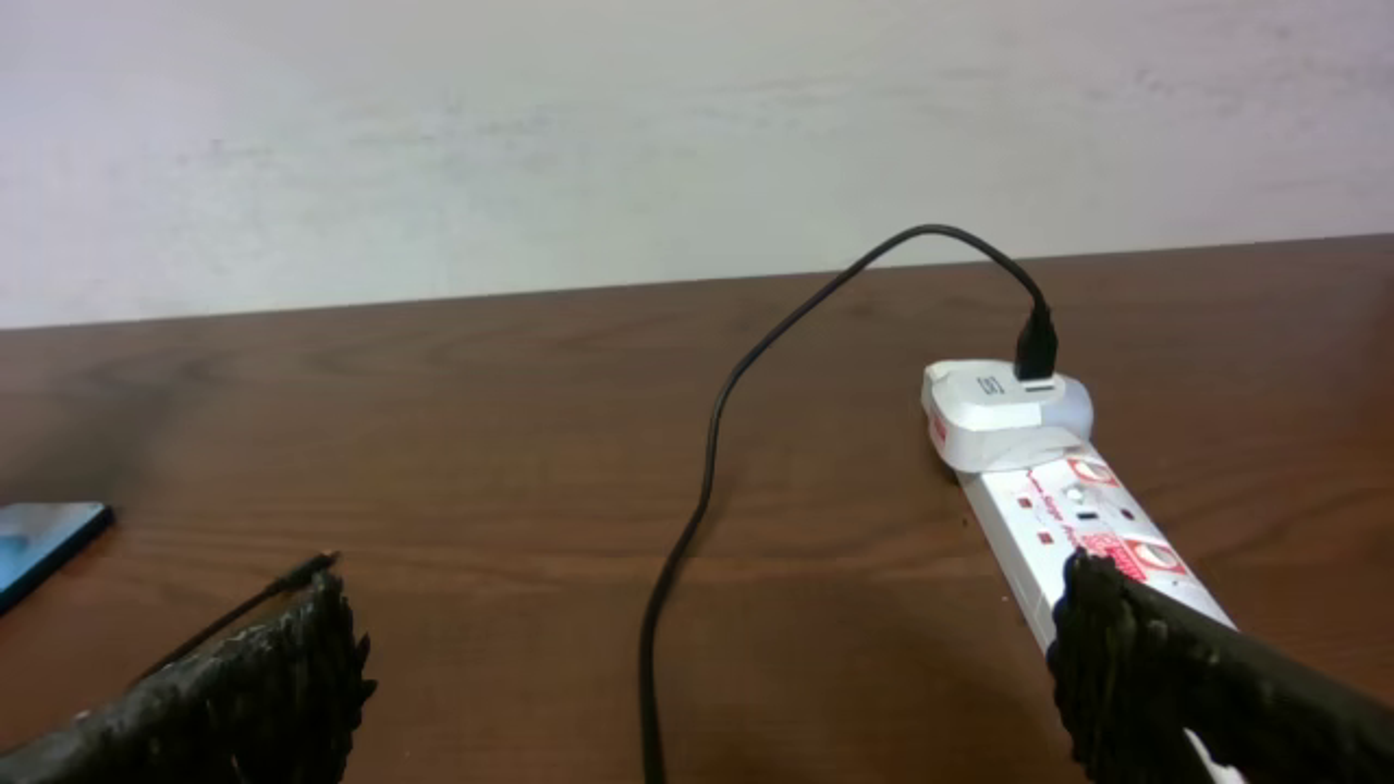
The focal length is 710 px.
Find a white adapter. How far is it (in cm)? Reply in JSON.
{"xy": [1009, 423], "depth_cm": 32.4}
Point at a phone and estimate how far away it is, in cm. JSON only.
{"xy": [46, 530], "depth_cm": 38.8}
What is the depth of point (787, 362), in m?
0.49
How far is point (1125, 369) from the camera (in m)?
0.44
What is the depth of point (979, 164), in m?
0.57
